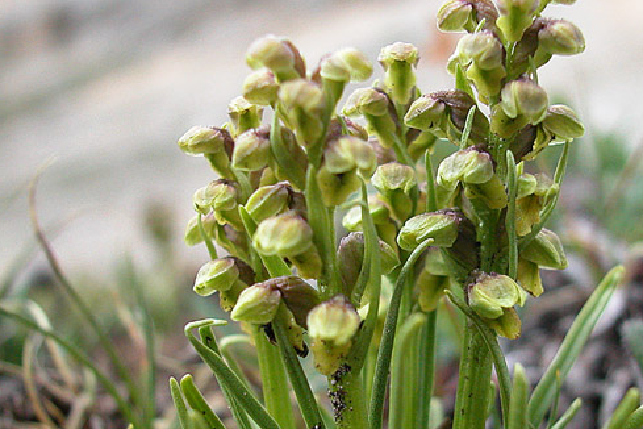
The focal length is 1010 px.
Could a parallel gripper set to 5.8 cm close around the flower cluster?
Yes
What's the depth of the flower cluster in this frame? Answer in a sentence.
I'd estimate 8.3 cm.
